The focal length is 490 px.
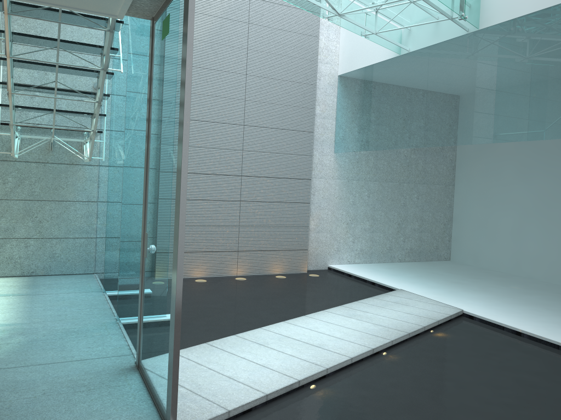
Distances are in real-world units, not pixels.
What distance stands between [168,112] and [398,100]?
148 inches

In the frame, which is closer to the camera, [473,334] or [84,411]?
[84,411]

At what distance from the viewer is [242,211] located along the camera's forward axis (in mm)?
5989

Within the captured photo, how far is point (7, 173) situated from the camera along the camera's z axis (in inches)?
198

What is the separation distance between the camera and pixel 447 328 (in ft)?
13.7

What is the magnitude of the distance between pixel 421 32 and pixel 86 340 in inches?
173

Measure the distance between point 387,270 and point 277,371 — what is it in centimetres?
394

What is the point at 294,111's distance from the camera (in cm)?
625

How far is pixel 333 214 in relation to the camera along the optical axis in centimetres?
680

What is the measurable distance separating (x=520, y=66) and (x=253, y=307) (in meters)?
3.18

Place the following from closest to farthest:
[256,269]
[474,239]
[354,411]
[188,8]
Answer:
1. [188,8]
2. [354,411]
3. [256,269]
4. [474,239]

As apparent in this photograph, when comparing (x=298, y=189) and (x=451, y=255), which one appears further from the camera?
(x=451, y=255)

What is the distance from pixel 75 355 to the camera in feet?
9.80

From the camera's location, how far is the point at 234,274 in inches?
236

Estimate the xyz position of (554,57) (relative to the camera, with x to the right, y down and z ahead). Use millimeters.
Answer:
(2180, -1086, 3867)

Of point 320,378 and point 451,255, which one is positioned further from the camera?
point 451,255

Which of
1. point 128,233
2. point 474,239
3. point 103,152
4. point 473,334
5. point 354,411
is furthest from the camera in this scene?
point 474,239

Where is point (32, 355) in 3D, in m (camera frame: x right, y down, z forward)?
(-1.51, 0.99, 2.96)

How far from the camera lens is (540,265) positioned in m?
6.39

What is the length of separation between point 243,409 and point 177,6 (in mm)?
2000

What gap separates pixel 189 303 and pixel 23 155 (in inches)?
93.7

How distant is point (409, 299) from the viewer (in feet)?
16.1

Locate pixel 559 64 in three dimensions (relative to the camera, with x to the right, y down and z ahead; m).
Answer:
(2.20, -1.02, 3.82)
